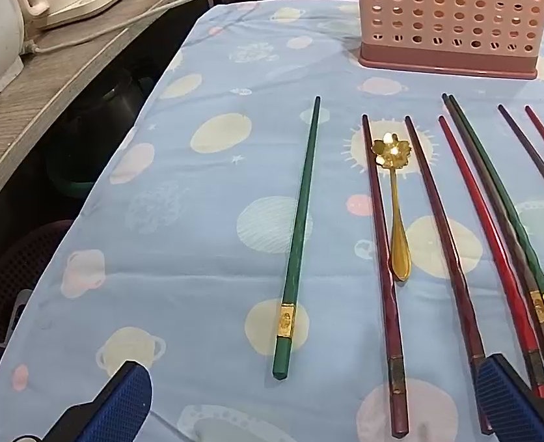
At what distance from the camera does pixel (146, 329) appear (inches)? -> 8.8
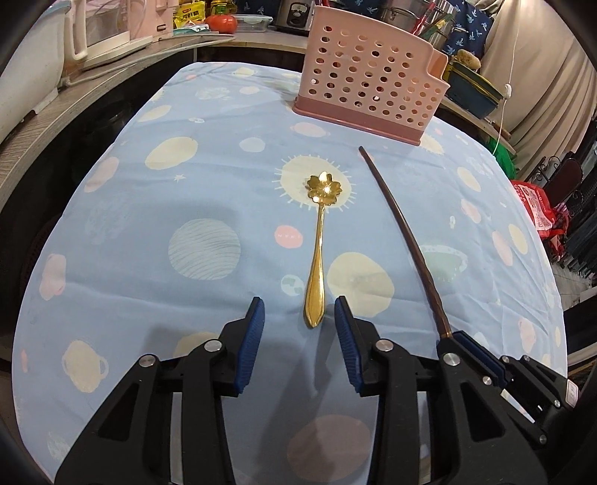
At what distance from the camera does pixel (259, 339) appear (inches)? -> 4.2
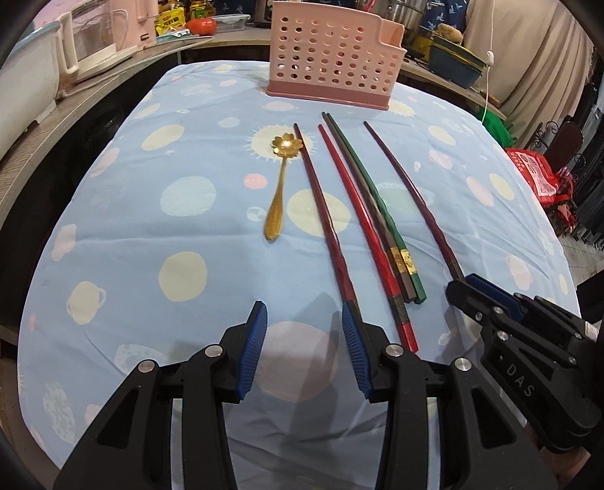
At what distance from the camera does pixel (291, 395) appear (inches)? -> 4.2
